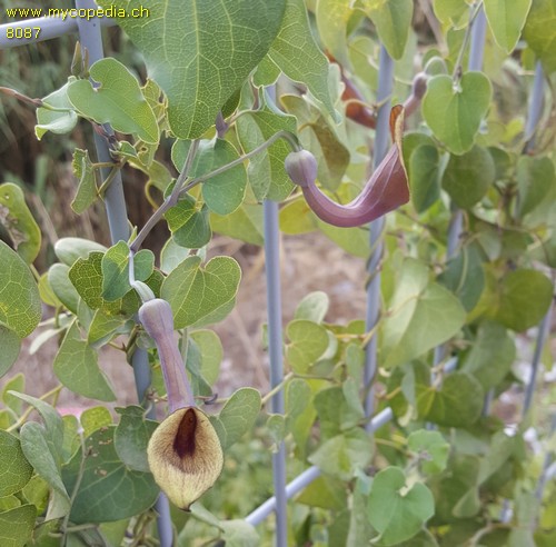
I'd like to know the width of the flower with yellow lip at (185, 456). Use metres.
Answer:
Roughly 0.016 metres
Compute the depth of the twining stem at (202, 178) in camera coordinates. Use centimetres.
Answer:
Roughly 26.8 centimetres
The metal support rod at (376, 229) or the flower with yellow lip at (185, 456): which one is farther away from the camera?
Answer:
The metal support rod
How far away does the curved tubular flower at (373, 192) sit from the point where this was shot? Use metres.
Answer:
Roughly 0.270 metres
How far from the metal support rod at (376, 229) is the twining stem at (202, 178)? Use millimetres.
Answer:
Roughly 110 millimetres
